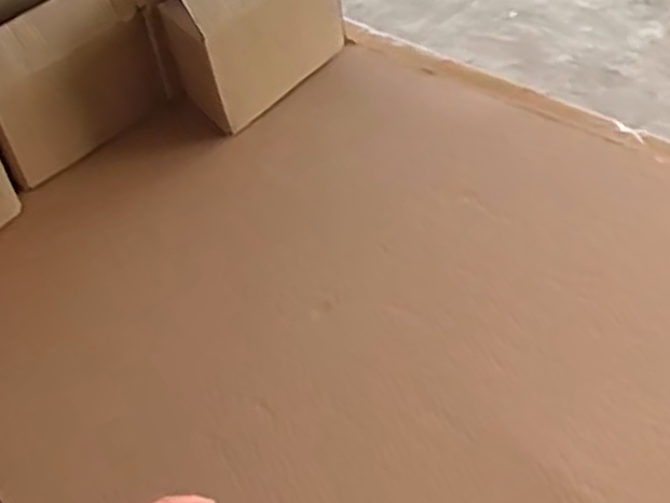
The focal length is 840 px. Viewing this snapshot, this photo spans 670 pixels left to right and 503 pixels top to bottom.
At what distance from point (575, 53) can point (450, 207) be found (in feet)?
5.270

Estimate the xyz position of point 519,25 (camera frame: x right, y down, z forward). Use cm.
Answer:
(50.5, -62.0, 230.4)

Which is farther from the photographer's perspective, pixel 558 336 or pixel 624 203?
pixel 624 203

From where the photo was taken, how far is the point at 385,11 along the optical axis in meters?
2.507

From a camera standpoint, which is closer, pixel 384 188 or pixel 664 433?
pixel 664 433

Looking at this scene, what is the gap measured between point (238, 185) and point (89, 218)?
0.180 metres

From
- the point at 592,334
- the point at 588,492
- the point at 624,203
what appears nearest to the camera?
the point at 588,492

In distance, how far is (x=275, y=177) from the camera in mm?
926

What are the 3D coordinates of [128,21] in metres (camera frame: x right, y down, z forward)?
(-0.231, -0.259, 0.923)

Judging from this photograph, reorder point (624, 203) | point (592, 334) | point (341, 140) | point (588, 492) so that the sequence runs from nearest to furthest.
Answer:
point (588, 492), point (592, 334), point (624, 203), point (341, 140)

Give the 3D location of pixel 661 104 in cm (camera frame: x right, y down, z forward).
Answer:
(80.0, -36.1, 208.0)

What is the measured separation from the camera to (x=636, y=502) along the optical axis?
24.49 inches

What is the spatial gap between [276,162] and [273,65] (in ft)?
0.373

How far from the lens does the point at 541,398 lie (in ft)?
2.227

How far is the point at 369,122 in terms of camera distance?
0.934 meters

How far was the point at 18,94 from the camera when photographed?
0.915m

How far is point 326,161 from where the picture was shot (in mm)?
917

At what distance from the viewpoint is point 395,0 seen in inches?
99.26

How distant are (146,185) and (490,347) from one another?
0.445 m

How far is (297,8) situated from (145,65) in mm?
187

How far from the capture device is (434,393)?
699 millimetres

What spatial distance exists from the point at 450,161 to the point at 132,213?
36.1 centimetres
